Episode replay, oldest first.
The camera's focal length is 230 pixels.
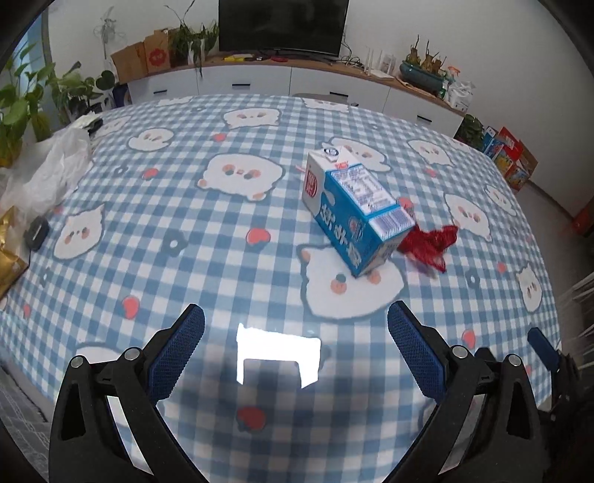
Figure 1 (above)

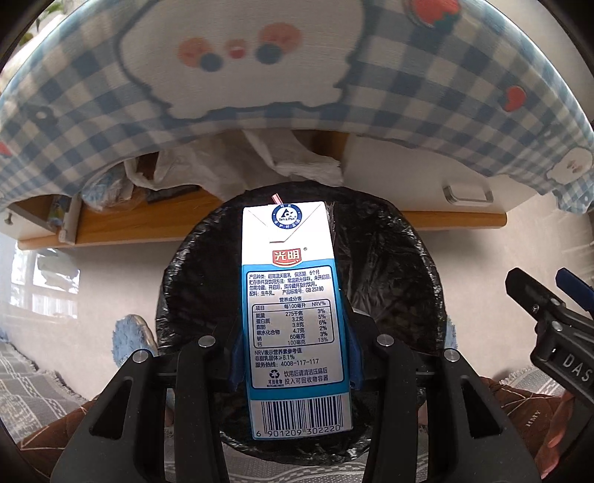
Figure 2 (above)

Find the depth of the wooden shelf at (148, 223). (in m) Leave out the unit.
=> 0.305
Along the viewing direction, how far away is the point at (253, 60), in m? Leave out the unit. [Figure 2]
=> 0.071
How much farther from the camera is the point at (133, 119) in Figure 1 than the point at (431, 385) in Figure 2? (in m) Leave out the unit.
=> 0.291
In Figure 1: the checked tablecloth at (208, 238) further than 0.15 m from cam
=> yes
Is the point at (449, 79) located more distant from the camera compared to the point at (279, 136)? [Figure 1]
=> yes
